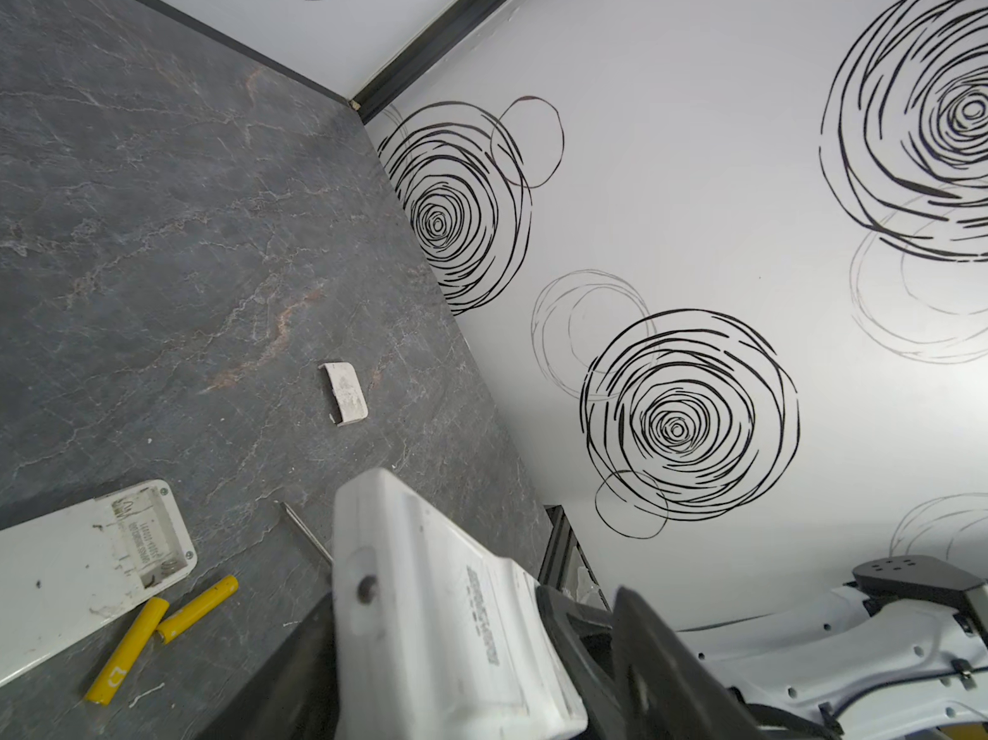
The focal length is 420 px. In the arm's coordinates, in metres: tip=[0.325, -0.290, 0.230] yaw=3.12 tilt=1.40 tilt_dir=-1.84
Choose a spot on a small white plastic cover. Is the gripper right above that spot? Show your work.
Small white plastic cover: at (451, 667)
Going straight down, the gripper lands at: (41, 727)
Offset right in the picture ≈ -0.005 m (measured in the arm's xy plane; from this camera angle, the point appears right of the landing spot)
Offset up in the picture ≈ -0.010 m (measured in the arm's xy plane; from this camera angle, the point appears above the landing spot)
Picture right, in the arm's axes = (cos(yaw), sin(yaw)) = (cos(3.12), sin(3.12)) = (-1.000, 0.022)
Picture up, in the arm's axes = (-sin(yaw), cos(yaw)) = (-0.022, -1.000)
Move = offset right × picture right + offset up × picture up = -0.005 × (-1.000, 0.022) + (-0.010) × (-0.022, -1.000) = (0.005, 0.010) m
Goal = tip + move = (0.325, -0.290) + (0.005, 0.010) = (0.330, -0.280) m
Length of the move = √(0.005² + 0.010²) = 0.011 m
Lined up (within 0.02 m)? 0.011 < 0.02, so yes
